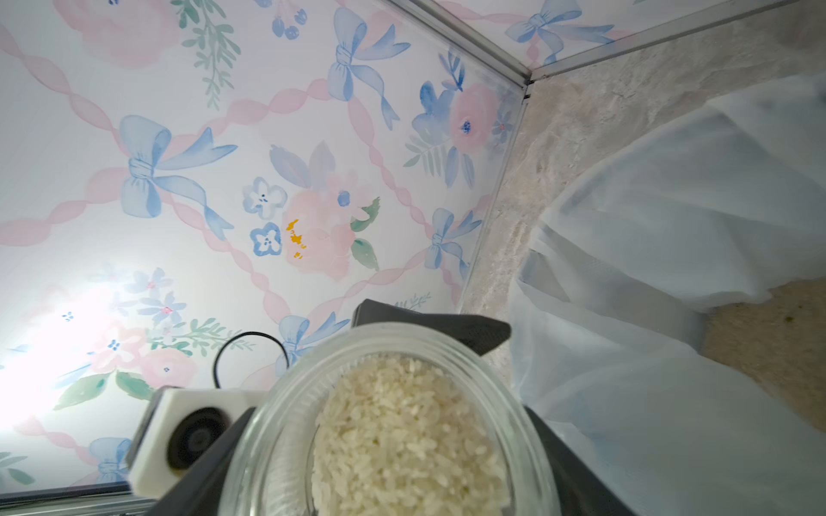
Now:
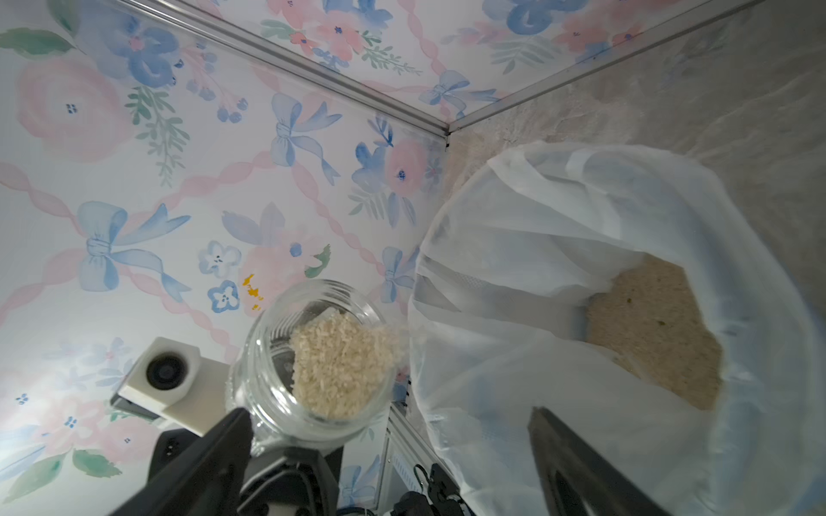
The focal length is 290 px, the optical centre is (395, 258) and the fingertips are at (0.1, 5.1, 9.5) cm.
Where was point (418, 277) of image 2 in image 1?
[531, 254]
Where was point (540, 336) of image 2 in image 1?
[676, 349]
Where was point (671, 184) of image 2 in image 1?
out of view
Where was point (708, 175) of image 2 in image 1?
out of view
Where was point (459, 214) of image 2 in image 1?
[626, 177]
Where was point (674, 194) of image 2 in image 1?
out of view
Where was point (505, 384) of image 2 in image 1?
[622, 400]
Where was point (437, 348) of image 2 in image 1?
[546, 346]
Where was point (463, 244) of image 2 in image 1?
[615, 219]
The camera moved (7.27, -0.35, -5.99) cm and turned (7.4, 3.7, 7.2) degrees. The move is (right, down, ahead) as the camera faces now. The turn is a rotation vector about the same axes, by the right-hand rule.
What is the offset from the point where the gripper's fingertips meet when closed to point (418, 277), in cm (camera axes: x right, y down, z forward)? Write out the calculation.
Same point in image 1: (531, 254)
Lens distortion: small
Without the rotation = (531, 254) rotated by (-7.4, -3.7, -7.2) degrees = (510, 276)
Disparity in x = 510 − 418 = 92 px
Pixels from centre = 510 − 395 = 115 px
Depth = (focal length × move right − pixels from centre × move ahead) / disparity = (290 × 7.27 − 115 × (-5.99)) / 92 = (2108.3 − (-688.85)) / 92 = 2797.15 / 92 = 30.4 cm
Right of the camera = (x − centre x) × depth / focal length = (418 − 395) × 30.4 / 290 = 2.4 cm
Down from the camera = (y − centre y) × depth / focal length = (277 − 258) × 30.4 / 290 = 2.0 cm
From the fingertips = (right, down, depth) − fingertips = (2.4, 2.0, 30.4) − (0.1, 5.1, 9.5) = (2.3, -3.1, 20.9) cm
Between the fingers? no
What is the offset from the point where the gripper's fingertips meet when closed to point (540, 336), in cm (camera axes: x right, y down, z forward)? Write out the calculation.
Same point in image 1: (676, 349)
Lens distortion: small
Without the rotation = (676, 349) rotated by (-7.4, -3.7, -7.2) degrees = (663, 350)
Disparity in x = 663 − 540 = 123 px
Pixels from centre = 663 − 395 = 268 px
Depth = (focal length × move right − pixels from centre × move ahead) / disparity = (290 × 7.27 − 268 × (-5.99)) / 123 = (2108.3 − (-1605.32)) / 123 = 3713.62 / 123 = 30.2 cm
Right of the camera ≈ 15.3 cm
Down from the camera ≈ 7.6 cm
From the fingertips = (right, down, depth) − fingertips = (15.3, 7.6, 30.2) − (0.1, 5.1, 9.5) = (15.2, 2.5, 20.7) cm
Between the fingers? no
